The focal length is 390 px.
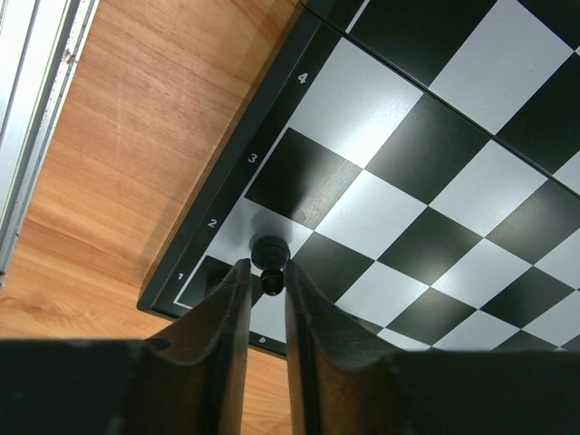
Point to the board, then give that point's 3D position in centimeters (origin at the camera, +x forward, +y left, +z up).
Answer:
(387, 181), at (14.5, -3.5, 1.3)

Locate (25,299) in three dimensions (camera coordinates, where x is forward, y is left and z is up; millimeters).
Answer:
(188, 132, -41)

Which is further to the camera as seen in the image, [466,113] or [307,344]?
[466,113]

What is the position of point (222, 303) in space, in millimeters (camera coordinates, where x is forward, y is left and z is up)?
(99, 17, -22)

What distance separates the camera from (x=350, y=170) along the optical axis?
0.465 ft

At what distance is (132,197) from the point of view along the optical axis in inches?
6.27

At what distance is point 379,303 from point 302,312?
0.096m

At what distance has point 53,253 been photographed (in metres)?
0.173

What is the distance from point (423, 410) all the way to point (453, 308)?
172 mm

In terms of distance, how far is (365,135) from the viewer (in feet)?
0.441

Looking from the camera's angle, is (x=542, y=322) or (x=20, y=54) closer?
(x=20, y=54)

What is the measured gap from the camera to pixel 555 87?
130 millimetres

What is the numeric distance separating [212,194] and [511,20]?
0.357ft

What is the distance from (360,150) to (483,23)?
0.051m

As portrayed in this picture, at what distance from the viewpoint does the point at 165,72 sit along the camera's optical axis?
0.133 metres

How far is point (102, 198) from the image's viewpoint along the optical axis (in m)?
0.159

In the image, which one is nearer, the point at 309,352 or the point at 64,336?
the point at 309,352

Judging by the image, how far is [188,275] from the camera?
16.5cm
